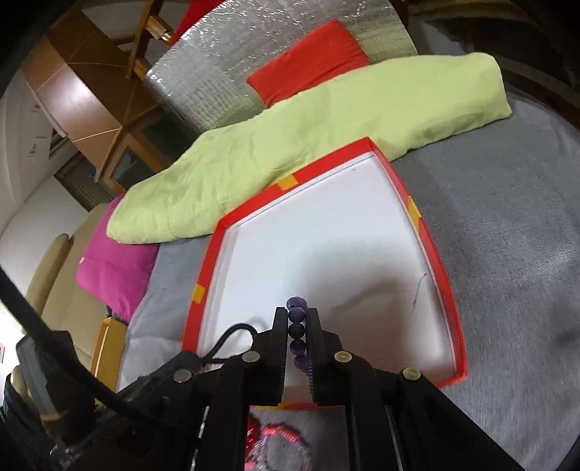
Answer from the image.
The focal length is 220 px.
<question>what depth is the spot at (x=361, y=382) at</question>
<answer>about 6.4 cm</answer>
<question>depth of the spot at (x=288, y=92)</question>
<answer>about 60.3 cm</answer>
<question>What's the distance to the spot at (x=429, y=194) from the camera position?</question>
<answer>about 18.7 cm</answer>
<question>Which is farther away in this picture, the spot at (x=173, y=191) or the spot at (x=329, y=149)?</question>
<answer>the spot at (x=173, y=191)</answer>
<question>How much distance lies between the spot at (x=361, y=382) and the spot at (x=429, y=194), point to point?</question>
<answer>about 19.7 cm</answer>
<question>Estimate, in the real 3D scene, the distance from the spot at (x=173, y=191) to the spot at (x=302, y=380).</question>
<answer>about 43.0 cm</answer>
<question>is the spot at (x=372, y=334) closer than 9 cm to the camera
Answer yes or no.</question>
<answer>no</answer>
